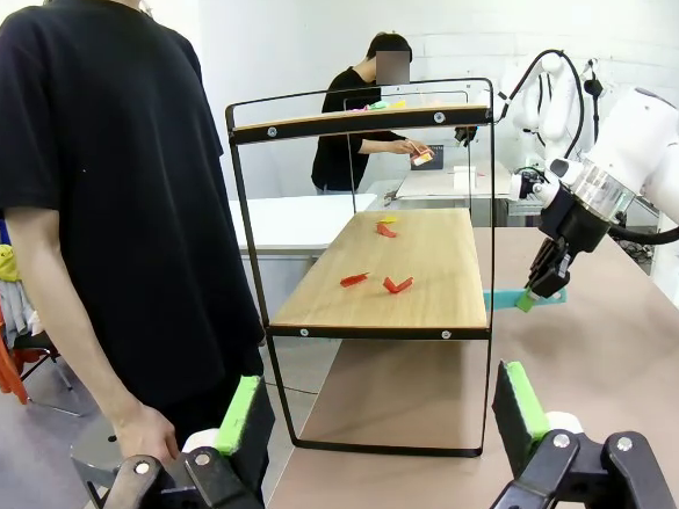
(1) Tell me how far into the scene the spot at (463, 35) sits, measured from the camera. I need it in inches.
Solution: I'd estimate 117.8 in.
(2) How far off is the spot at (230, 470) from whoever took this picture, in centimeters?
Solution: About 9.3 cm.
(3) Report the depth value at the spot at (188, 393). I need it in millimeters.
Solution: Depth: 542 mm.
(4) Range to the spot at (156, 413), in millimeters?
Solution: 498 mm.
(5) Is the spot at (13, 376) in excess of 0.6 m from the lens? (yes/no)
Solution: Yes
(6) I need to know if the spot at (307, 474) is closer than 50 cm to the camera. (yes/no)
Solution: Yes
